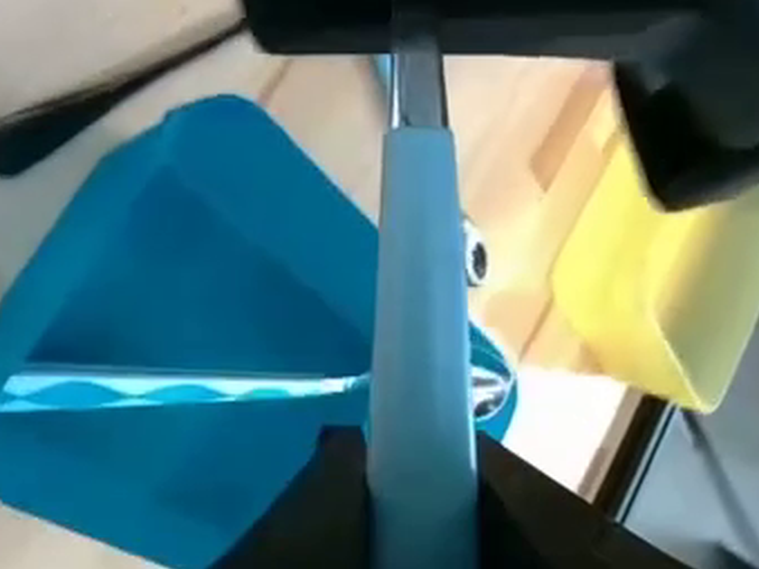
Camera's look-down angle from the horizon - 47°
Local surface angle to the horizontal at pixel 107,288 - 1°
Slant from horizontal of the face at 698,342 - 81°
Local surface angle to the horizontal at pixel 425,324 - 34°
